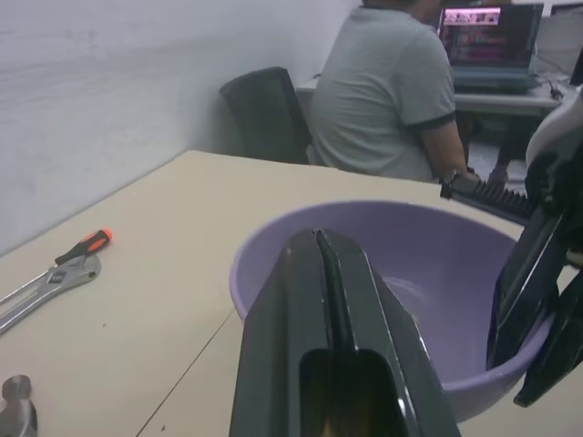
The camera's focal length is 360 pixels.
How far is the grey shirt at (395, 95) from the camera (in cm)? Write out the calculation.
Physical size ≈ 34.4 cm
Endpoints: (319, 80), (455, 107)
Size in the image = √((455 − 319)² + (107 − 80)²) = 139 px
Depth = focal length × physical size / size in the image = 360 × 34.4 / 139 = 89.1 cm
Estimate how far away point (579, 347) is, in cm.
11.0
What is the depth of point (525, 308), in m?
0.119
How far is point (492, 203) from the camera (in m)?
0.152
